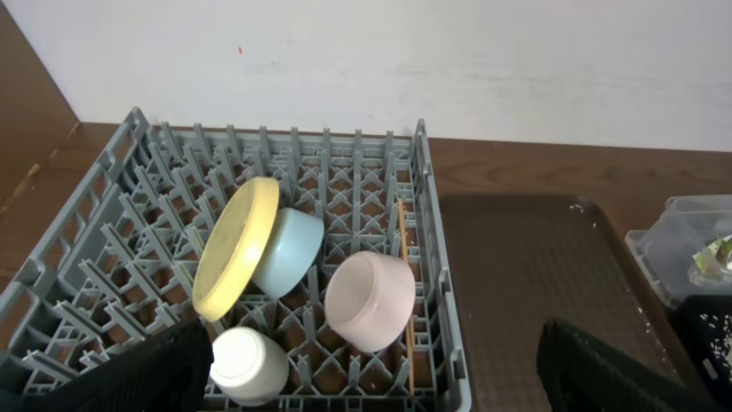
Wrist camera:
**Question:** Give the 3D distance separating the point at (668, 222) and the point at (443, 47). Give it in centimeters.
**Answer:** 43.4 cm

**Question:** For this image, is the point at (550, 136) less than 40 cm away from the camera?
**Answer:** no

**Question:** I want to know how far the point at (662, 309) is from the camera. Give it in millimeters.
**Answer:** 529 mm

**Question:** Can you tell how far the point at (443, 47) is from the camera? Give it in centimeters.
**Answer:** 62.2 cm

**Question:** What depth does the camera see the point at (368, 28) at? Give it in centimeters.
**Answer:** 60.1 cm

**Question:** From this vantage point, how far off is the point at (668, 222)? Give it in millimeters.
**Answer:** 533 mm

